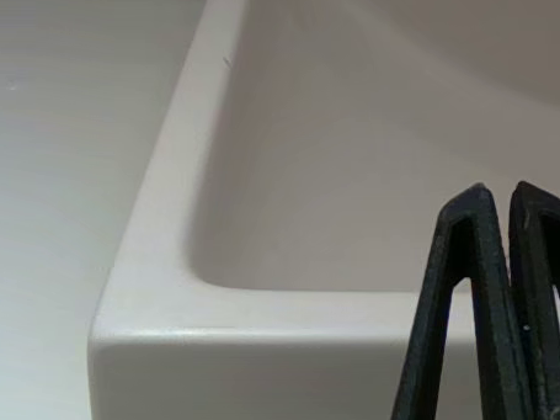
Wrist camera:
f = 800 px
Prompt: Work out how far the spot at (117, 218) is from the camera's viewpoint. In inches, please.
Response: 11.7 in

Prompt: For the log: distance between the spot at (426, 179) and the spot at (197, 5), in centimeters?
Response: 15.4 cm

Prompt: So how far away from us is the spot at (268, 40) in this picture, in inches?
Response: 12.5 in

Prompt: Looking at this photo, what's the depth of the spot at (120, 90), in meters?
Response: 0.365 m

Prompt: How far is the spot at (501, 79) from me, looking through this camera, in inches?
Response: 17.9 in

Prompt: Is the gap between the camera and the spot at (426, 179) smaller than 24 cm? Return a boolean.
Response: false

